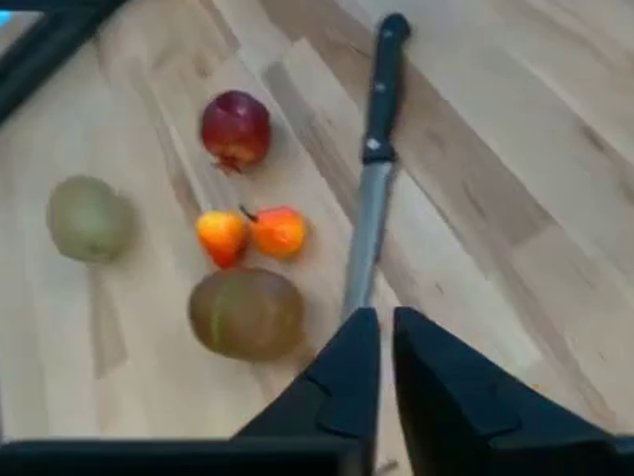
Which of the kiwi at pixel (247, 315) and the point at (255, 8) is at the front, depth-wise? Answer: the kiwi at pixel (247, 315)
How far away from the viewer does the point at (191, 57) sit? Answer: It's roughly 17.8 in from the lens.
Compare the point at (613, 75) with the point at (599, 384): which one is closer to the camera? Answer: That would be the point at (599, 384).
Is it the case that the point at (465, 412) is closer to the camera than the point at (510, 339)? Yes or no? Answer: Yes.
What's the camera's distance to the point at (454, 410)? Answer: The depth is 2.6 in.
